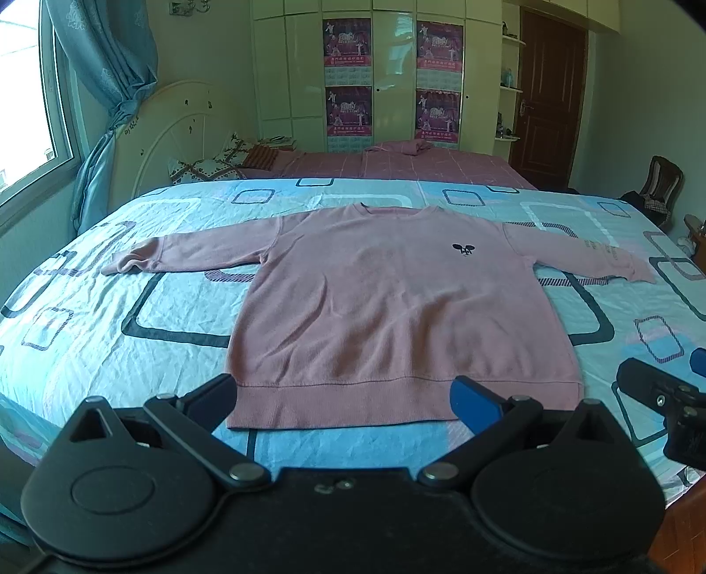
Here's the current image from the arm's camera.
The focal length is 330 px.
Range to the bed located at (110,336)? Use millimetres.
415 mm
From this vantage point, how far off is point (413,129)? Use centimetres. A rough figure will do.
247 cm
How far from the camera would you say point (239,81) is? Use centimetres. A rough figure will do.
198 cm
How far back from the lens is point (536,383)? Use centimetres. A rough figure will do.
35 cm
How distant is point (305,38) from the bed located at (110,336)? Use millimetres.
2686 mm
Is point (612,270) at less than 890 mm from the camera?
yes
